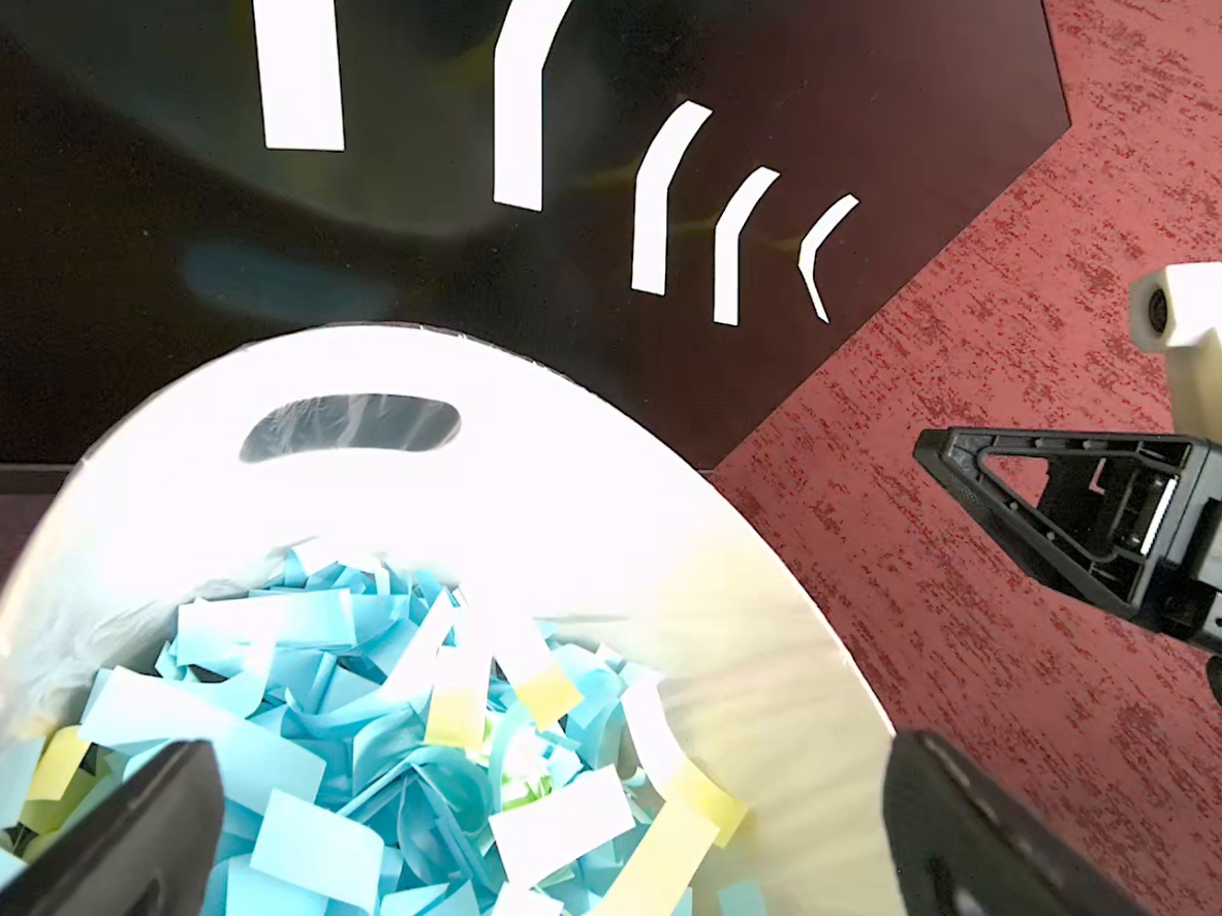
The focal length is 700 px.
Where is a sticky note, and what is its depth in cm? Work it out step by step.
Pixel: (315, 850)
Edges: (263, 827), (379, 870)
Apparent span = √((379 − 263)² + (870 − 827)²) = 124 px
Physical span ≈ 3.3 cm
Depth = focal length × physical span ÷ apparent span = 700 × 3.3 ÷ 124 = 18.6 cm
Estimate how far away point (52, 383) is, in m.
0.221
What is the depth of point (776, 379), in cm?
52.3
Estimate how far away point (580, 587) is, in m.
0.318
